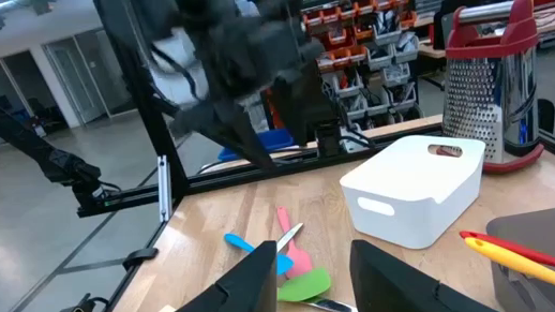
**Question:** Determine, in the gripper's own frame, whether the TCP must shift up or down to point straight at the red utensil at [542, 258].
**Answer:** down

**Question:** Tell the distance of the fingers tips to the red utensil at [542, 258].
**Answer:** roughly 0.286 metres

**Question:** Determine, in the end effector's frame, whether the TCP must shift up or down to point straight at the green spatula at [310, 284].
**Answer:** down

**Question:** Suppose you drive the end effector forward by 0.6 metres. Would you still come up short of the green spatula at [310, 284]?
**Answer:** no

